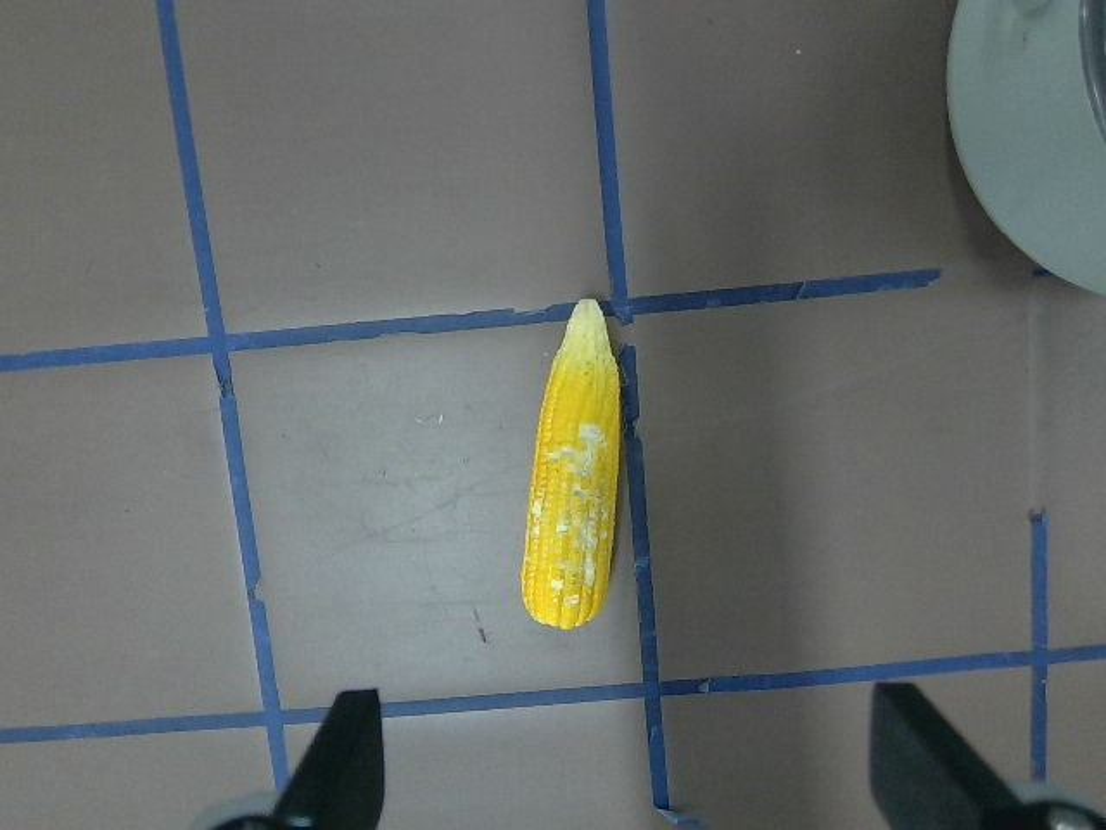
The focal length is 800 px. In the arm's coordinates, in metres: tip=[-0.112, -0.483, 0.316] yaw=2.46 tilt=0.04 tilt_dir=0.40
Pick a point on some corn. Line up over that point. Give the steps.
Corn: pixel (571, 519)
Where the gripper would land: (591, 447)
Offset right in the image ≈ -0.012 m
Offset up in the image ≈ -0.039 m
Image right, in the arm's axes = (cos(yaw), sin(yaw)) = (cos(2.46), sin(2.46)) = (-0.777, 0.630)
Image up, in the arm's axes = (-sin(yaw), cos(yaw)) = (-0.630, -0.777)
Move = offset right · image right + offset up · image up = -0.012 · (-0.777, 0.630) + (-0.039) · (-0.630, -0.777) = (0.034, 0.023) m
Target = tip + move = (-0.112, -0.483) + (0.034, 0.023) = (-0.078, -0.460) m
Length of the move = √(0.034² + 0.023²) = 0.041 m
Lined up before the move (within 0.02 m)? 0.041 ≥ 0.02, so no
